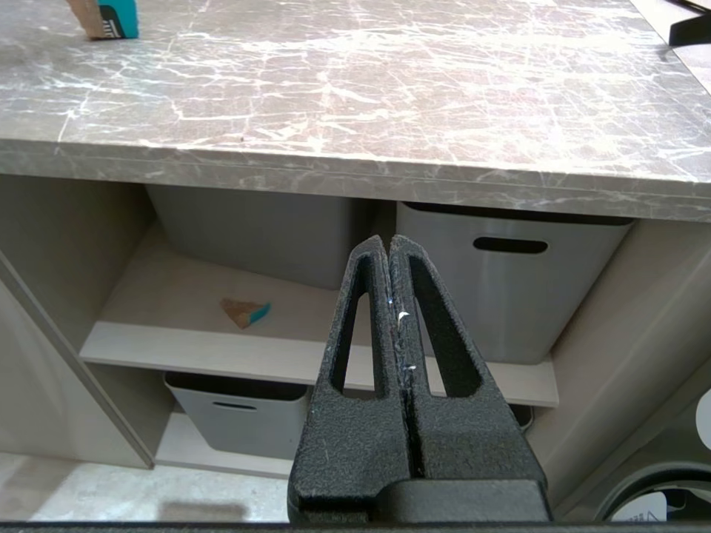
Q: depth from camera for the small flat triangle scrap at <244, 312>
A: Depth: 781 millimeters.
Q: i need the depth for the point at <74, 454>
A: The camera is 993 millimeters from the point at <74, 454>.
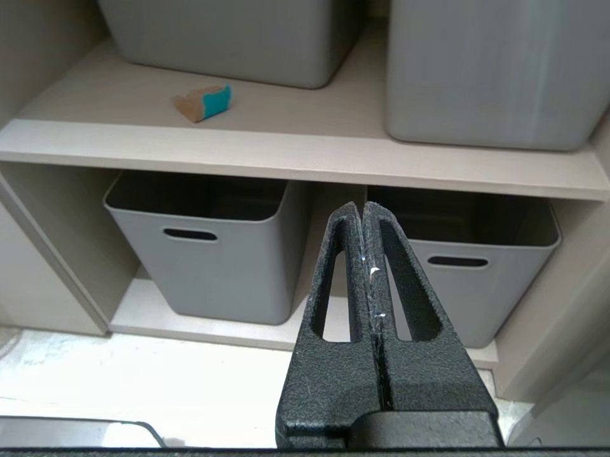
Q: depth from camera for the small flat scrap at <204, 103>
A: Depth: 510 millimeters.
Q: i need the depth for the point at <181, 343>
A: The camera is 802 millimeters from the point at <181, 343>.
